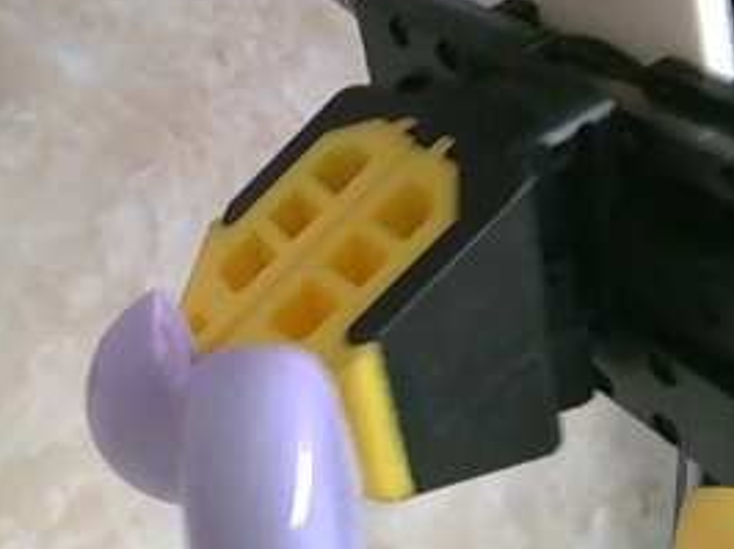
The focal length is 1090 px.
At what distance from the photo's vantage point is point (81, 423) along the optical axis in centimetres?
42.2

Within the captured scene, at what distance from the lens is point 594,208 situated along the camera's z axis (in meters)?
0.185

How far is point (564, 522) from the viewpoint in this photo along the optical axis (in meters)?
0.532

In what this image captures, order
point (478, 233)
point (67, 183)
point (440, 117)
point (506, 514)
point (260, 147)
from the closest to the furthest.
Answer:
1. point (478, 233)
2. point (440, 117)
3. point (67, 183)
4. point (506, 514)
5. point (260, 147)

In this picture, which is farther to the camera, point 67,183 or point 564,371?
point 67,183

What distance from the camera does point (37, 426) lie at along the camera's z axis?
411mm

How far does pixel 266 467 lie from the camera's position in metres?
0.140

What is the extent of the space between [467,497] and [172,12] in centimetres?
29.8

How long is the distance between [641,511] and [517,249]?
424 millimetres

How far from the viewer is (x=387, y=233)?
6.99 inches

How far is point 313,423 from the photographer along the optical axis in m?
0.144

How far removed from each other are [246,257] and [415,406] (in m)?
0.042

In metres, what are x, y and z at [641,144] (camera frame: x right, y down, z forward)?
(0.045, -0.022, 0.181)

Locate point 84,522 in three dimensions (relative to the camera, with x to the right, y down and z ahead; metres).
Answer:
(-0.103, 0.090, 0.401)

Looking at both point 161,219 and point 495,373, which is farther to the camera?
point 161,219

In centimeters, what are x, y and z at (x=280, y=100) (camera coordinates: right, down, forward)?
(-4.8, -9.6, 59.3)

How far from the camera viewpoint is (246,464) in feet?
0.459

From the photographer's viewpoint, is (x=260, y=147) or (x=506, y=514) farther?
(x=260, y=147)

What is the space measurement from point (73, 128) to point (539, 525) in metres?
0.284

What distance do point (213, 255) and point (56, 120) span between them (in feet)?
1.088

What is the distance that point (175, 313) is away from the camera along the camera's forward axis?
17.6 cm

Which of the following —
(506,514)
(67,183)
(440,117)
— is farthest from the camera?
(506,514)
